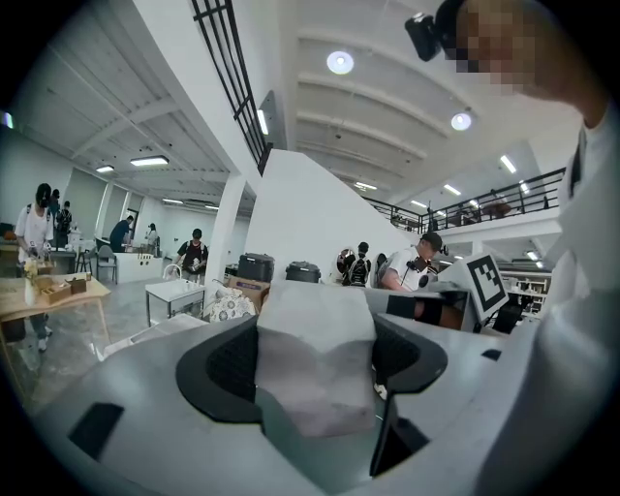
Q1. Is the camera closer to pixel x=402, y=211 than to pixel x=348, y=218? (yes/no)
A1. No.

Q2. which one is more distant pixel x=294, y=249 or pixel x=328, y=148
A2. pixel x=328, y=148

Q3. what is distance of pixel x=197, y=185 to the camera
Report lengths in m. Number only.
A3. 3.40

Q4. How far back is pixel x=416, y=141 relative to pixel x=307, y=177, as seen by the camera? Report lengths in m. Number only.
A4. 1.05

Q5. Based on this photo, what's the distance between pixel x=402, y=211 and pixel x=197, y=185? Report lengths in m. Number only.
A5. 7.21

Q6. How distant is pixel x=328, y=148 from pixel x=416, y=141? Report lengths in m. Number only.
A6. 3.62

